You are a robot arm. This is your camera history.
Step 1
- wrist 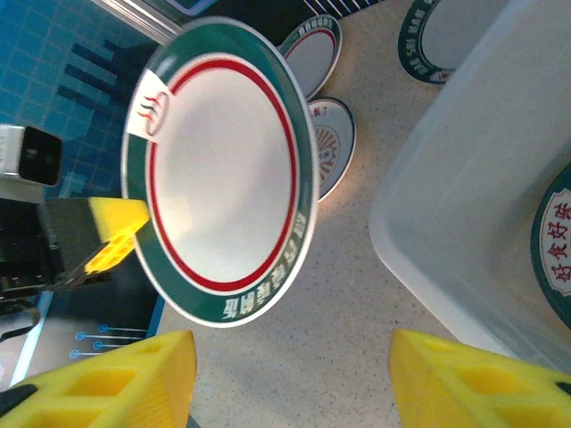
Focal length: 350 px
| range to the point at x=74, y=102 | 647 mm |
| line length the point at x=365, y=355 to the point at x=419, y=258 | 227 mm |
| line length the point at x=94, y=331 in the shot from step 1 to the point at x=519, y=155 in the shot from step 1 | 774 mm |
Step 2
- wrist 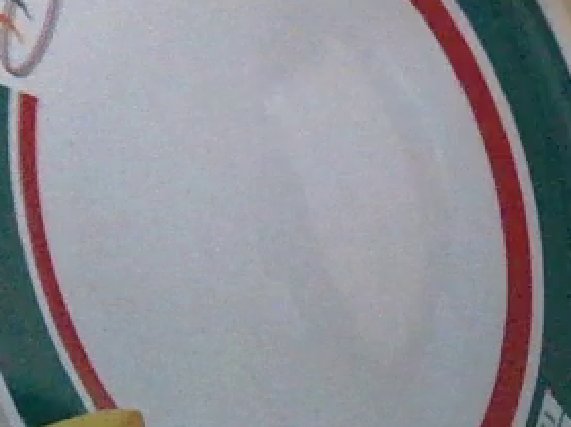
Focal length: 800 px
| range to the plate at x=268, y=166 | 175 mm |
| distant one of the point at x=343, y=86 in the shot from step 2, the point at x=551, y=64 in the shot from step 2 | the point at x=343, y=86 in the shot from step 2 |
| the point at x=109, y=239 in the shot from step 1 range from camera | 240 mm |
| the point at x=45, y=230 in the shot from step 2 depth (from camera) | 221 mm |
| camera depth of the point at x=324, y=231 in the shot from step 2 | 170 mm |
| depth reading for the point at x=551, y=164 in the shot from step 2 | 121 mm |
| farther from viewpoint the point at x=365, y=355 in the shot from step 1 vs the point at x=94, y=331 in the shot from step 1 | the point at x=94, y=331 in the shot from step 1 |
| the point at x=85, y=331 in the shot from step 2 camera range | 219 mm |
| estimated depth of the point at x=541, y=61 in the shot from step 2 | 117 mm |
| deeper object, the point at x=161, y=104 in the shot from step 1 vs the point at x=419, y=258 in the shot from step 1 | the point at x=161, y=104 in the shot from step 1 |
